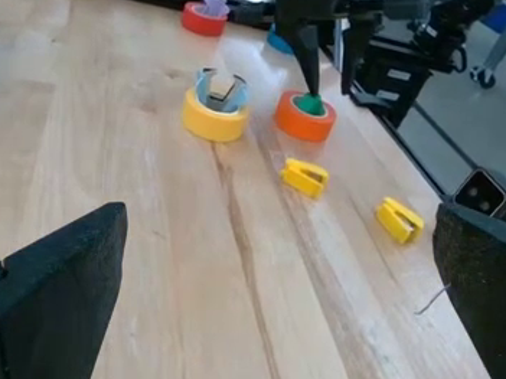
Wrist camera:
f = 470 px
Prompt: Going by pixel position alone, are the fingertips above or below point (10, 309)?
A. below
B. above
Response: B. above

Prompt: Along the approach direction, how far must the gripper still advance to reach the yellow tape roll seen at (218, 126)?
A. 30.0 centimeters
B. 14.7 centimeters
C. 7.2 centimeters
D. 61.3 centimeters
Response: A. 30.0 centimeters

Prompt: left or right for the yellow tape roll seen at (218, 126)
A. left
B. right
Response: A. left

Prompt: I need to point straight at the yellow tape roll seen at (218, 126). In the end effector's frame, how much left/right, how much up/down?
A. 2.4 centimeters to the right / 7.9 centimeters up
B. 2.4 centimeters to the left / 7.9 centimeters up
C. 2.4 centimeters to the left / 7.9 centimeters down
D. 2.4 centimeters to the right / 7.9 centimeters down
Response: C. 2.4 centimeters to the left / 7.9 centimeters down

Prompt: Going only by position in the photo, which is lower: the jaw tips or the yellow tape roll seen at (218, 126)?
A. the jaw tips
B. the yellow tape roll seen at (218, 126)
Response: A. the jaw tips

